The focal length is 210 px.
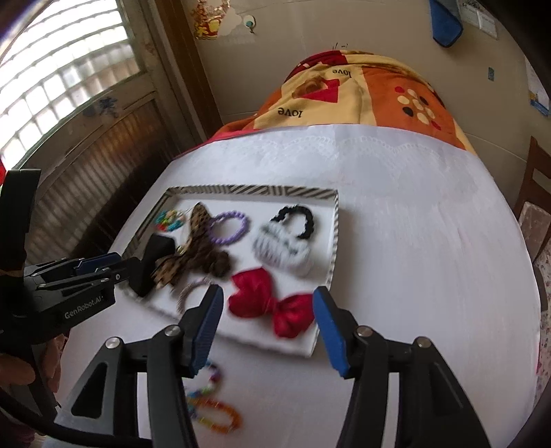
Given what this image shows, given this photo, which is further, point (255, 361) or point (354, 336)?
point (255, 361)

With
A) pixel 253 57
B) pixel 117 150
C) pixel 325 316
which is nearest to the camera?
pixel 325 316

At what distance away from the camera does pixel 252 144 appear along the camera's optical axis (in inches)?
15.86

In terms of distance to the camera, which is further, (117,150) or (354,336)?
(117,150)

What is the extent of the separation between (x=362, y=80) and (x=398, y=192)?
0.355 metres

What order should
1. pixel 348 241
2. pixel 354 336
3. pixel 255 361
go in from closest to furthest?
pixel 354 336, pixel 255 361, pixel 348 241

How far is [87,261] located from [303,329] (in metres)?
0.240

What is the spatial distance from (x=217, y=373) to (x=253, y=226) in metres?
0.215

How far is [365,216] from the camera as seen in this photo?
0.292 metres

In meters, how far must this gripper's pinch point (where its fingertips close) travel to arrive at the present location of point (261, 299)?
0.103

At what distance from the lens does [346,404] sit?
15.2 centimetres

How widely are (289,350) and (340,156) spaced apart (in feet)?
1.005

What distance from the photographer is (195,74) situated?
1.839 ft

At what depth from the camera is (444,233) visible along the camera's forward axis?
240 mm

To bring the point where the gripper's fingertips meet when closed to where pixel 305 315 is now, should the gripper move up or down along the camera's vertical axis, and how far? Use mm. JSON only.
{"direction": "down", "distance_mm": 51}

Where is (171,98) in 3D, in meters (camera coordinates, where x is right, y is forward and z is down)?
(-0.320, 0.548, -0.458)

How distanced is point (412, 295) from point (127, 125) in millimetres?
721

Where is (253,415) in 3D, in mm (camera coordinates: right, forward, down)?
(-14, 162, 190)

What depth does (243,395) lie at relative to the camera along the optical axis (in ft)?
0.587

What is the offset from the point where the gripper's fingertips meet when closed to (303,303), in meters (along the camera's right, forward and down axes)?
(0.039, 0.092, 0.039)

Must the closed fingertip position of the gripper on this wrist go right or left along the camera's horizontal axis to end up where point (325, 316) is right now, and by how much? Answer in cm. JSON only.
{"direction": "right", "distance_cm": 2.7}

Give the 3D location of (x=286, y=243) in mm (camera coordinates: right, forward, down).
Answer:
(22, 243, 10)

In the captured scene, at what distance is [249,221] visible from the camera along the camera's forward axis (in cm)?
33.3

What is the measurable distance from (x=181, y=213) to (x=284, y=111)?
0.305 meters

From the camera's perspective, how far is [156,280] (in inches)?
9.83

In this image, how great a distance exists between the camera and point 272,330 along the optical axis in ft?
0.728

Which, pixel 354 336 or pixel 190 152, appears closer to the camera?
pixel 354 336
